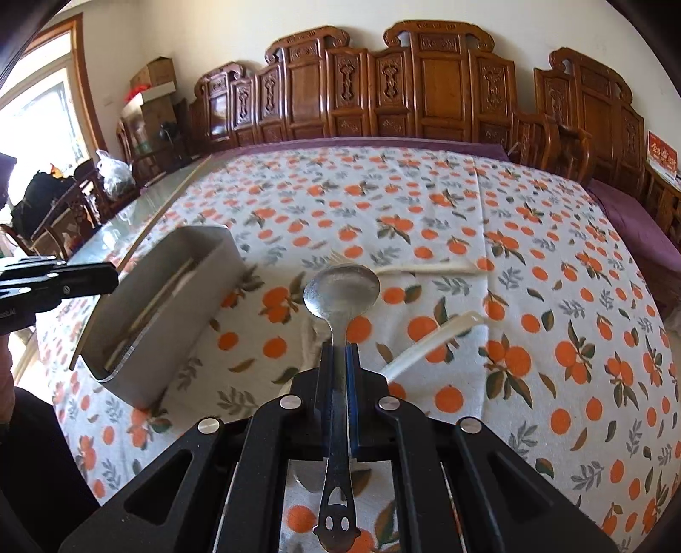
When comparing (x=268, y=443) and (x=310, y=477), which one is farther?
(x=310, y=477)

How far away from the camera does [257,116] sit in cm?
129.8

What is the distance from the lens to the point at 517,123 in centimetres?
71.1

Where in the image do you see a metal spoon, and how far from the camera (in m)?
(341, 289), 0.153 m

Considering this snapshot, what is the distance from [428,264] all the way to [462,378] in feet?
0.420

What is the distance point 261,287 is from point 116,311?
0.187 metres

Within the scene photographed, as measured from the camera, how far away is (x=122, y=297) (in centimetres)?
23.2

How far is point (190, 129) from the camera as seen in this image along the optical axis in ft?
5.056

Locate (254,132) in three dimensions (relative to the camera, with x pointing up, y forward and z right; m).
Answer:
(0.962, 1.361, -0.524)

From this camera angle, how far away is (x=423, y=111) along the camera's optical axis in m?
0.963

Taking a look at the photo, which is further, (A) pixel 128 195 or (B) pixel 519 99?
(A) pixel 128 195

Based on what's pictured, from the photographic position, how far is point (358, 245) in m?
0.295

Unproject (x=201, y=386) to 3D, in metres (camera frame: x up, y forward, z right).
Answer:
(-0.084, 0.189, -0.117)

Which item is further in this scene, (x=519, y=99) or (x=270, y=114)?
(x=270, y=114)

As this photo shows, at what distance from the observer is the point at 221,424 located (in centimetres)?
6.7

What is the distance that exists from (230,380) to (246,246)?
193mm

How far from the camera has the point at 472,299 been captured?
0.218 metres

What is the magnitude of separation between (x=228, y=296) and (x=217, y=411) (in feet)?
0.422

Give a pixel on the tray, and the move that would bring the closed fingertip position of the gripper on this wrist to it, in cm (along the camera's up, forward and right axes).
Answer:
(170, 306), offset (2.0, 6.0, -14.5)
